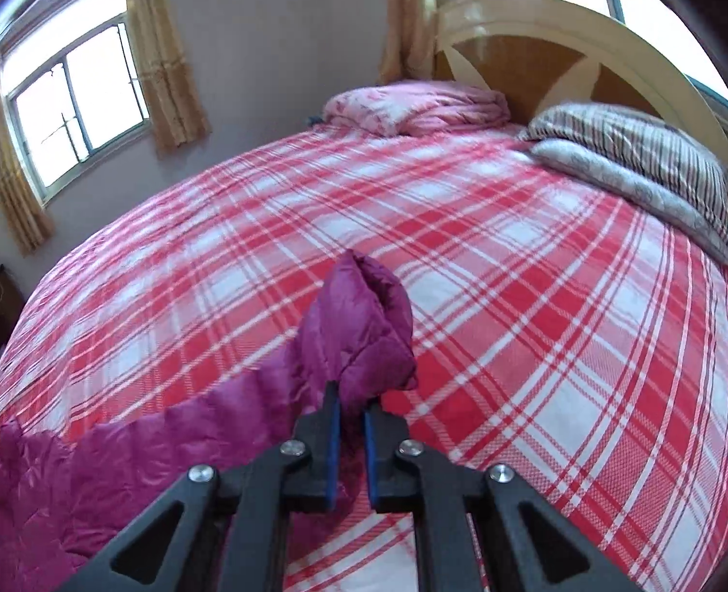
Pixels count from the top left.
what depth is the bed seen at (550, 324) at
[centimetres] Approximately 20cm
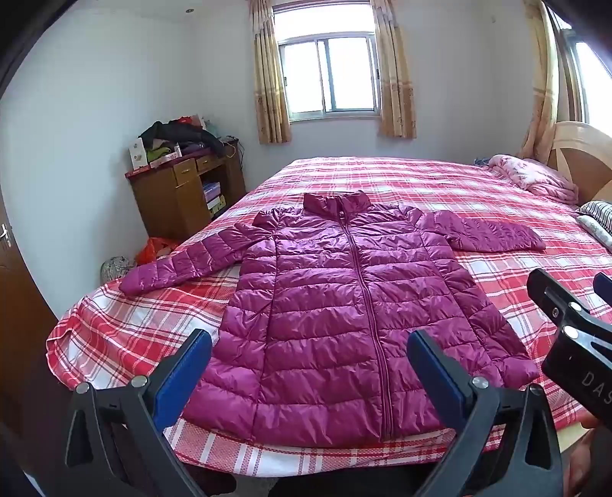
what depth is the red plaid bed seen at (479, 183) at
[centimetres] Approximately 91cm
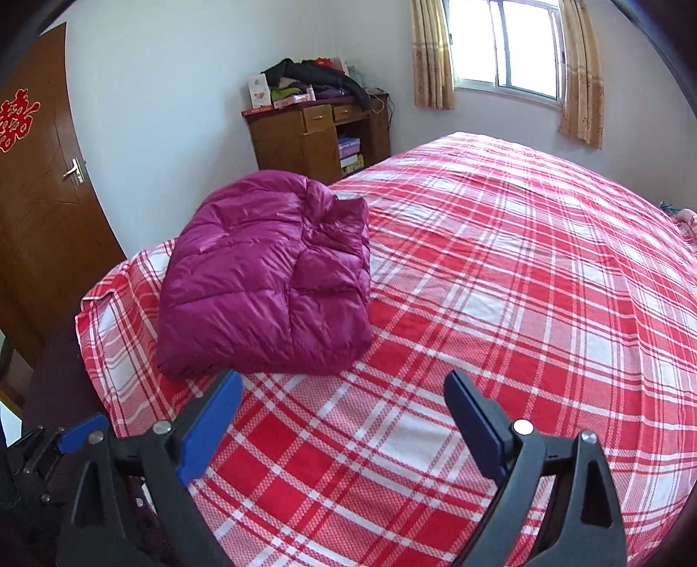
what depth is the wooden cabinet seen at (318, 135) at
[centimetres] Approximately 162cm
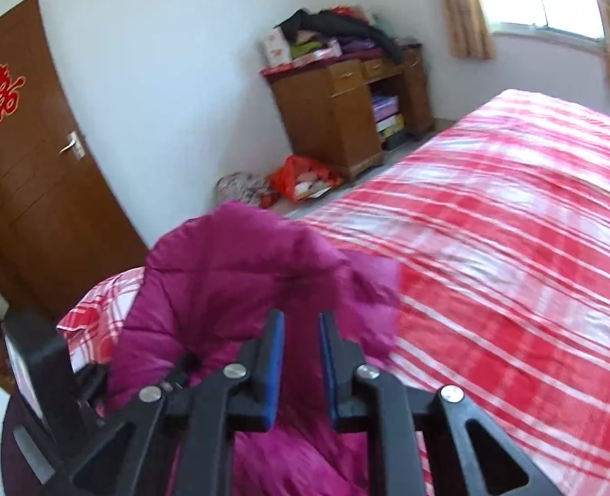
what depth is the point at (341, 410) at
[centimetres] Approximately 7cm
